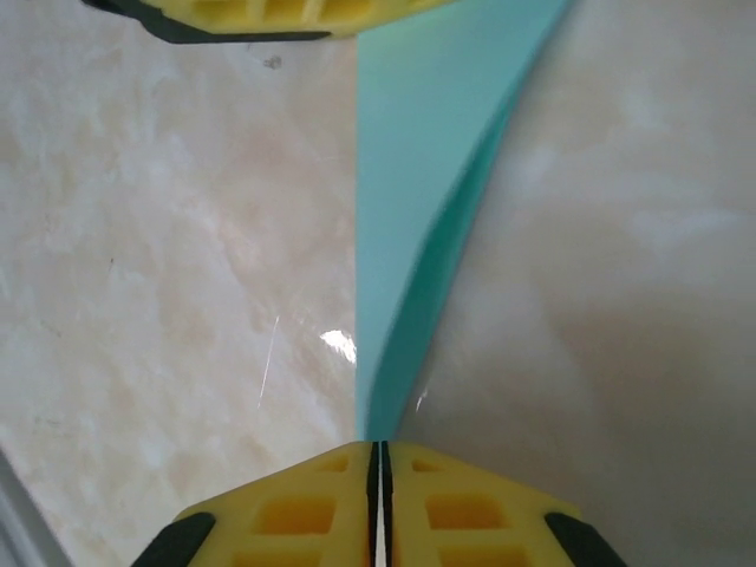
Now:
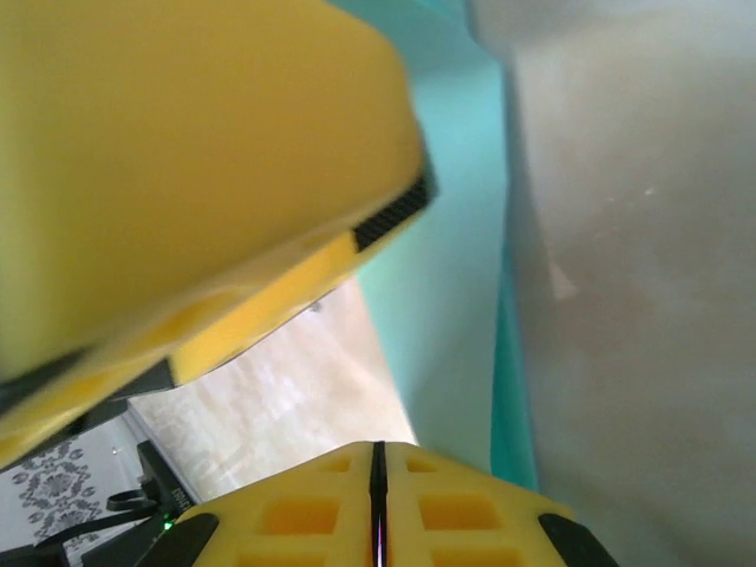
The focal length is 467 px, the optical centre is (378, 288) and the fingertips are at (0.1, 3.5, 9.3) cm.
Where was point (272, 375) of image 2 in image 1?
[153, 129]
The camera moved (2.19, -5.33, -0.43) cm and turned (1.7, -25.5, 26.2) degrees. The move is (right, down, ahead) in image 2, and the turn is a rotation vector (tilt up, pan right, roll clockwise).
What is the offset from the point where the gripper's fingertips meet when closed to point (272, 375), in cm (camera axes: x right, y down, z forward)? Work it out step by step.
In image 1: (153, 129)
Lens distortion: small
Corrected for the turn = (153, 129) rotated by (-1.7, 25.5, -26.2) degrees = (334, 219)
Shift in y = 219 - 375 = -156 px
Pixels from centre = 219 - 288 = -69 px
Depth = (focal length × move down - pixels from centre × move ahead) / shift = (467 × (-5.33) - (-69) × (-0.43)) / (-156) = (-2489.11 - 29.67) / (-156) = -2518.78 / (-156) = 16.1 cm
Right of the camera = (x - centre x) × depth / focal length = (272 - 378) × 16.1 / 467 = -3.7 cm
Down from the camera = (y - centre y) × depth / focal length = (375 - 288) × 16.1 / 467 = 3.0 cm
Offset = (right, down, depth) - fingertips = (-3.7, 3.0, 16.1) - (0.1, 3.5, 9.3) = (-3.8, -0.5, 6.8) cm
Between the fingers? no
